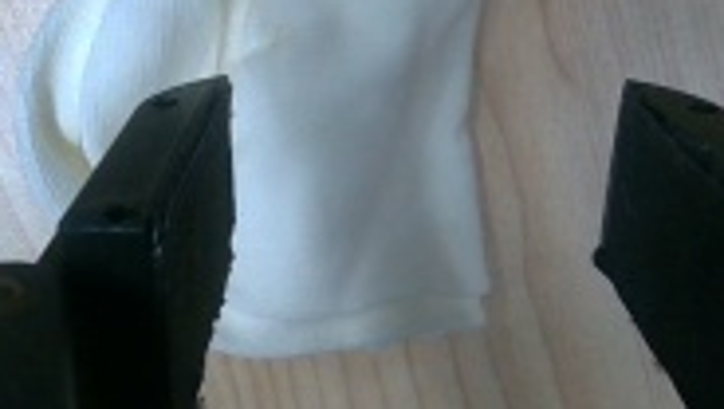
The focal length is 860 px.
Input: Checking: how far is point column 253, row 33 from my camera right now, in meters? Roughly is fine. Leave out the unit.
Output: 0.16
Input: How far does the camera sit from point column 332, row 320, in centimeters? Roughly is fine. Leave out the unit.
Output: 17
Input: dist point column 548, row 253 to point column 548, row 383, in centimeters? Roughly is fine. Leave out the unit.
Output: 3
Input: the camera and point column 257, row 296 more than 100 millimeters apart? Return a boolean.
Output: true
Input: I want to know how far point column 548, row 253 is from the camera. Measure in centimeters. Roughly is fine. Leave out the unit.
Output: 18
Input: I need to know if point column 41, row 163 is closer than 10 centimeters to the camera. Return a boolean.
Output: false
